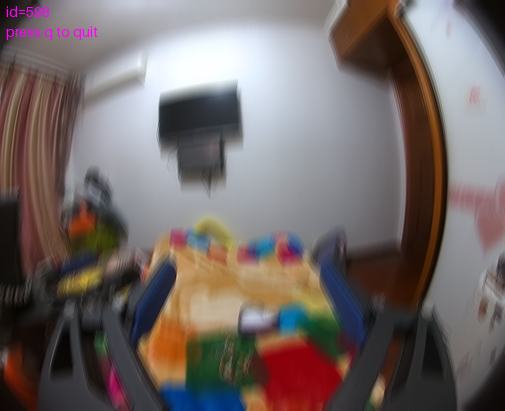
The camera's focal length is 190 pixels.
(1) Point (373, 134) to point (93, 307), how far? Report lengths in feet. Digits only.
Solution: 7.1
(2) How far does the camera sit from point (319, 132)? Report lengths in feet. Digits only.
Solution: 5.1
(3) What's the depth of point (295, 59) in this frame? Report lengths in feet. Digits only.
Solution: 4.7
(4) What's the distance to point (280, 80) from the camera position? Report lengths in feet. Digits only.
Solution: 4.9
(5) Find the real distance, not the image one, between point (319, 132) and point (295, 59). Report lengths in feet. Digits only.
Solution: 2.6
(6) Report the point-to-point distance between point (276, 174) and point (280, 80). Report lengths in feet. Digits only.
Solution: 2.9
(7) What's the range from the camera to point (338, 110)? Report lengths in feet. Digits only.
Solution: 5.0
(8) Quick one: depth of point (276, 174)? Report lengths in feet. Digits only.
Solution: 5.4
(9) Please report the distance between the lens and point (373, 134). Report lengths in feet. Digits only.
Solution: 5.0
